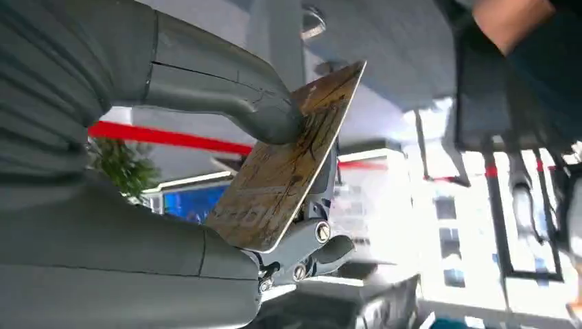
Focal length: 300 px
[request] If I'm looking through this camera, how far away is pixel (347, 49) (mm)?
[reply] 2224 millimeters
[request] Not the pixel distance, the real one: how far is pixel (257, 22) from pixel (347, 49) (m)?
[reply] 1.156 meters
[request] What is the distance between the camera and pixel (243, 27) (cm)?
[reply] 187.5 centimeters
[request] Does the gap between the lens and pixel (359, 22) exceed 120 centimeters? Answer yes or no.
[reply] yes
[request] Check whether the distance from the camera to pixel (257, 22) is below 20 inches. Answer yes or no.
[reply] no
